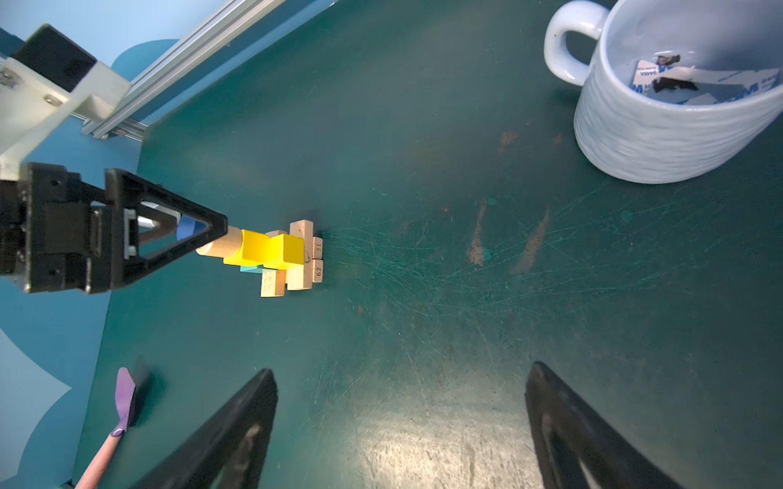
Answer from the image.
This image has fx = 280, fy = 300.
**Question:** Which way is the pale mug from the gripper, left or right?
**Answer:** right

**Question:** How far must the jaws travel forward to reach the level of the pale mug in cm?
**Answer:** 10.2

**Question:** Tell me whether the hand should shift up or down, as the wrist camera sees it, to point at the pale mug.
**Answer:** up

